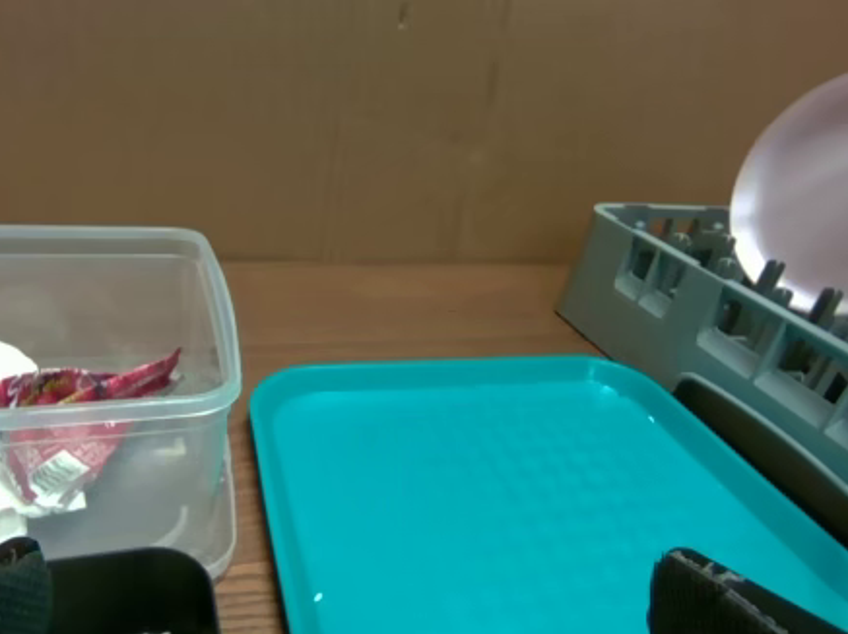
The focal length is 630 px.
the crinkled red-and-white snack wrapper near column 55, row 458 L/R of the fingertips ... Left.
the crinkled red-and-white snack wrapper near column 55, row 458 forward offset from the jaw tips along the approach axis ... 0.121 metres.
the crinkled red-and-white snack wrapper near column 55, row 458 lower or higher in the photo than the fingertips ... Higher.
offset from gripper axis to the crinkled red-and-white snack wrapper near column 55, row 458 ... 0.110 metres to the left, 0.066 metres down.
